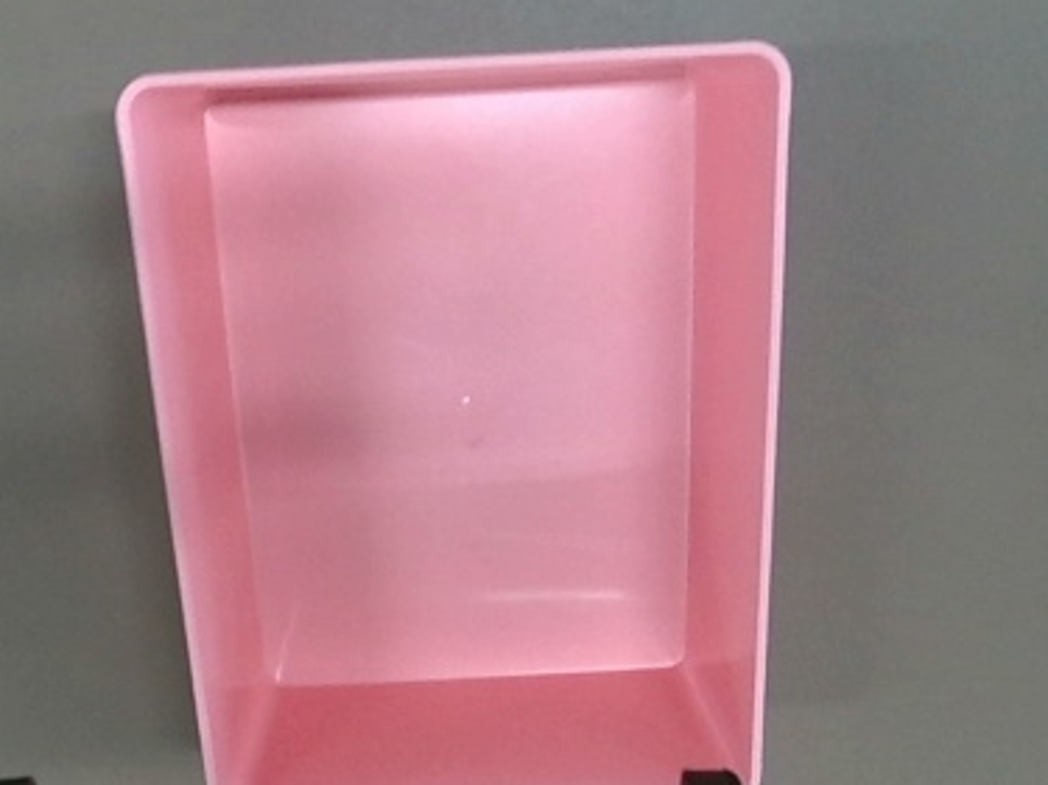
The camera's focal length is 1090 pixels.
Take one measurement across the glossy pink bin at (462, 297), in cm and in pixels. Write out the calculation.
Physical size ≈ 24.4 cm
Edge pixels: (163, 454), (772, 422)
Size in the image = √((772 − 163)² + (454 − 422)²) = 610 px
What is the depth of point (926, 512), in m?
0.537
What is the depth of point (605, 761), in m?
0.499
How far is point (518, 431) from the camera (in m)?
0.525
